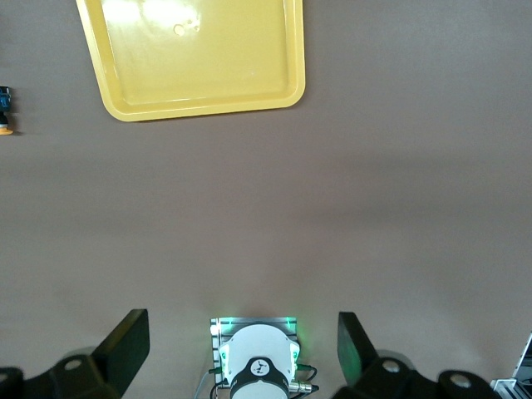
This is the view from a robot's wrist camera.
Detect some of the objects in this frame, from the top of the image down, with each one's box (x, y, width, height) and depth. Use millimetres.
1. yellow plastic tray: [76, 0, 229, 121], 529 mm
2. blue and orange object: [0, 86, 12, 49], 538 mm

